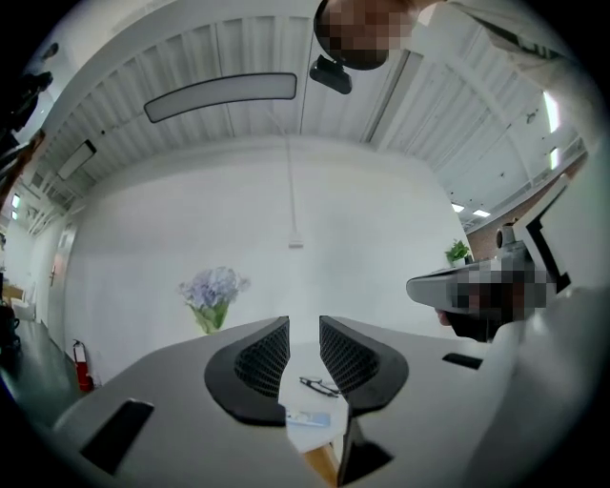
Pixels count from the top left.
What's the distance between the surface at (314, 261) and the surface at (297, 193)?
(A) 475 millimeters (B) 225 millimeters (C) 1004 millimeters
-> A
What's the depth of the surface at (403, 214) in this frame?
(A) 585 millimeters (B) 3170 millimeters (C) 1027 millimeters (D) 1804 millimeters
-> C
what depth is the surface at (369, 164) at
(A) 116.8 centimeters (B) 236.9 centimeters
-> A
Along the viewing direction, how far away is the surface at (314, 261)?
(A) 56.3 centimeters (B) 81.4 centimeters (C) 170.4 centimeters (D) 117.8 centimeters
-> B
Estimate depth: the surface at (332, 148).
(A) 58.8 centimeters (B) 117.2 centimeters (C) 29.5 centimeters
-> B
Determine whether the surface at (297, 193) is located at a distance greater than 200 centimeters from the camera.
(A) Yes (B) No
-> B
